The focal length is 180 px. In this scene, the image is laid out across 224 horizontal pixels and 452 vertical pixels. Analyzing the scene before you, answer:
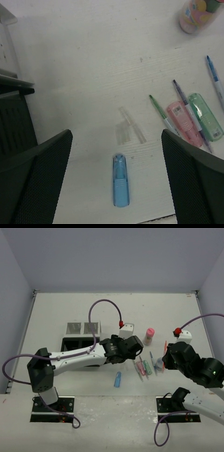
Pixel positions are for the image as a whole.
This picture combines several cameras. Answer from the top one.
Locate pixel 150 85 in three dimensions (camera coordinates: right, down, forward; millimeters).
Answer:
(62, -44, 295)

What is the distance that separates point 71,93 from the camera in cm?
30.0

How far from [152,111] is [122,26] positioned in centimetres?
14.7

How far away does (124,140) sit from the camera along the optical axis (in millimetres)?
300

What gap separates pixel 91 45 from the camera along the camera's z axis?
0.296 meters

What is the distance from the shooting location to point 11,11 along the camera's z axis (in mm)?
297

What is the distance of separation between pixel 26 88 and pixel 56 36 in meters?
0.096

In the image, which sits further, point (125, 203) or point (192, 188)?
point (125, 203)

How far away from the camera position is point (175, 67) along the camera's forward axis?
293mm

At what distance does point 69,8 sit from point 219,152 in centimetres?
34.4

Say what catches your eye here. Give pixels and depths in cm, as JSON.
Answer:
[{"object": "blue capsule", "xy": [120, 187], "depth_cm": 29.1}, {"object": "green marker", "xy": [159, 110], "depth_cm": 29.4}]

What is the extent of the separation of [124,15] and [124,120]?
170 millimetres

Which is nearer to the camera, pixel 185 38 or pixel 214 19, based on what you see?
pixel 214 19

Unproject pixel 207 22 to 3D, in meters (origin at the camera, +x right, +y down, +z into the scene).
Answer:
(0.136, -0.127, 0.249)

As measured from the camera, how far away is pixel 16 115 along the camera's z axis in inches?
9.93

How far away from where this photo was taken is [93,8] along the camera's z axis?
0.293m

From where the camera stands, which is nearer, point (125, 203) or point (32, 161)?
point (32, 161)

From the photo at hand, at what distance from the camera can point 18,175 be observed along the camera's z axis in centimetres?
8.0
